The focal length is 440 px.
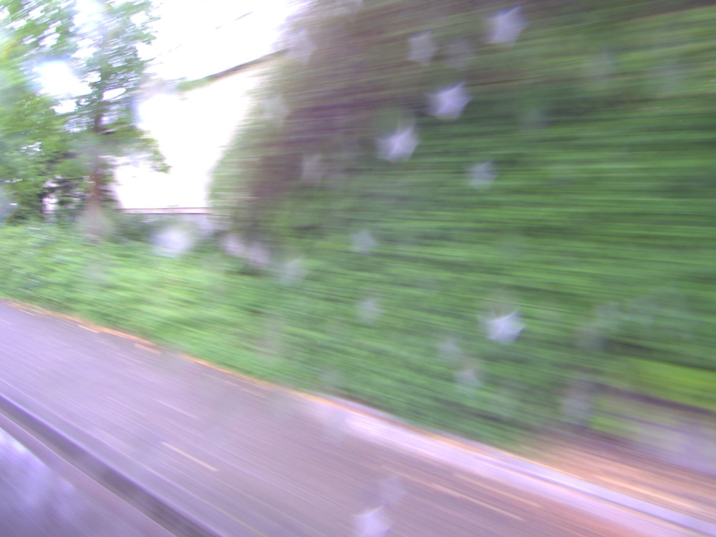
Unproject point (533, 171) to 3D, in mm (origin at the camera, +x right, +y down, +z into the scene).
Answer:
(1294, -688, 3189)

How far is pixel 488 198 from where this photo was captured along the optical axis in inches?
135

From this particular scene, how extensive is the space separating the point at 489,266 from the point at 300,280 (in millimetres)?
2404

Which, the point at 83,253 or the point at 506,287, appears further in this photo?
the point at 83,253

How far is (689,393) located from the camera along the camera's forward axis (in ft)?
9.71

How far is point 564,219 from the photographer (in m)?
3.20

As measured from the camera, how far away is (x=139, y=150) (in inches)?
411

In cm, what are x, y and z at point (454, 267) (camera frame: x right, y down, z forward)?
(81, -1, 361)

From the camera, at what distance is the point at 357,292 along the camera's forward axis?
4.31m

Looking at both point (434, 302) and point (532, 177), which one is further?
point (434, 302)

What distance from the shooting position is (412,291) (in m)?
3.87

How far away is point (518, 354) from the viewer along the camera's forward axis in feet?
10.8

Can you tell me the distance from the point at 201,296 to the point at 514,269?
5676 millimetres

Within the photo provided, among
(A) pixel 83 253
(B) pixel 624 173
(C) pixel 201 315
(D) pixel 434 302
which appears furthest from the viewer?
(A) pixel 83 253

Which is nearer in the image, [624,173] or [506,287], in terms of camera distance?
[624,173]

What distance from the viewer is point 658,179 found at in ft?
9.01

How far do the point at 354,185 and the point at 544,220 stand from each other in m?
1.96

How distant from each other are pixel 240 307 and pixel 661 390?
5263mm

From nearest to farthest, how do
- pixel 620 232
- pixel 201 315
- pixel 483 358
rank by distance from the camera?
1. pixel 620 232
2. pixel 483 358
3. pixel 201 315

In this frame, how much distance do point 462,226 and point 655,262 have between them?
4.51 ft

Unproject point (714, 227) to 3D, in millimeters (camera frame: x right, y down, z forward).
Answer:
(2274, -256, 2672)

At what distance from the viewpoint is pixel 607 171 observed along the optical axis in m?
2.98

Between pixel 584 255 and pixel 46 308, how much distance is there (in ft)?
28.3
